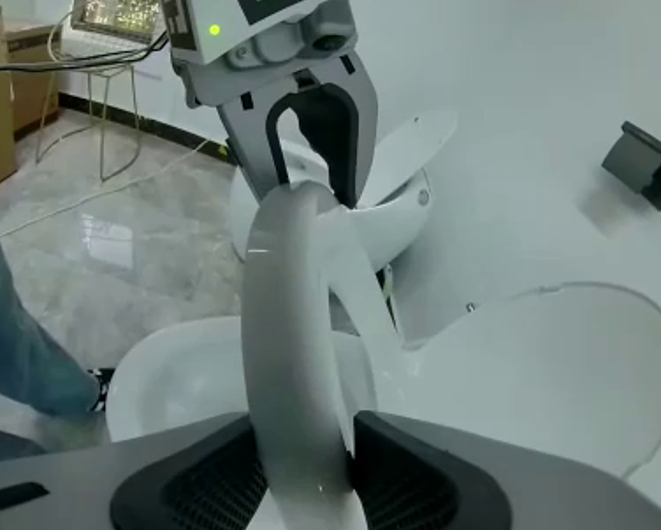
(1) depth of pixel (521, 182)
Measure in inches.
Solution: 30.6 in
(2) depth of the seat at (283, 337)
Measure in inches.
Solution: 3.8 in
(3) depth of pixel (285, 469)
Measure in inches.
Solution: 3.3 in
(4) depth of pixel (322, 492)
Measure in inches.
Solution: 3.2 in
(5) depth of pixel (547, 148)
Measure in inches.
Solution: 27.8 in
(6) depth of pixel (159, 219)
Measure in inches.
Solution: 37.8 in
